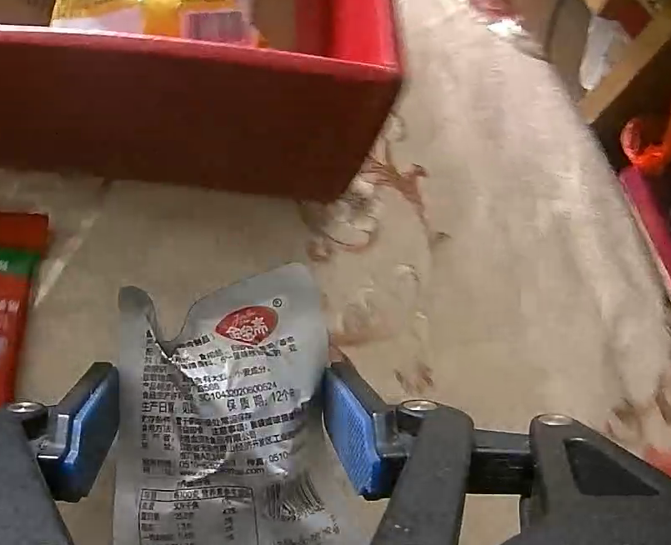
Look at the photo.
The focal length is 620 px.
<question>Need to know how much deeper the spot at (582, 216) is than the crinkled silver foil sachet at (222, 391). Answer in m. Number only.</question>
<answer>0.106</answer>
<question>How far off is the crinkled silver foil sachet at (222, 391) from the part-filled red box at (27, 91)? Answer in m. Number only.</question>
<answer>0.095</answer>
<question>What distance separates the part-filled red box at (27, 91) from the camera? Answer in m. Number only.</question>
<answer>0.146</answer>
